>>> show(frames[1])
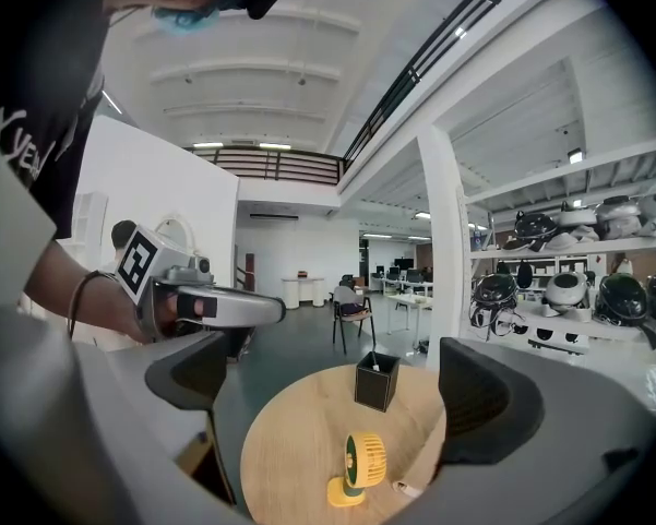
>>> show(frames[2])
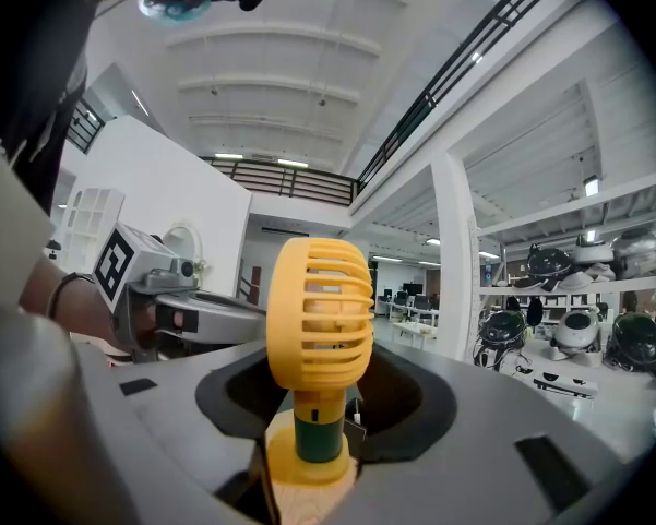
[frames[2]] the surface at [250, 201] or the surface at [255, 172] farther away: surface at [255, 172]
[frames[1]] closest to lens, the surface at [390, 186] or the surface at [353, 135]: surface at [390, 186]
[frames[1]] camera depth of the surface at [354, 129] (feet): 14
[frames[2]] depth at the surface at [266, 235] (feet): 14
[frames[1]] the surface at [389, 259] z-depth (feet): 19
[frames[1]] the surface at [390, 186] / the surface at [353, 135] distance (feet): 11
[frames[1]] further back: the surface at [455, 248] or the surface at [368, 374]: surface at [455, 248]
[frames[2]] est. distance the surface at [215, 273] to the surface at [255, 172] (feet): 9
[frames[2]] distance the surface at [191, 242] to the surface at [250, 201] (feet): 3
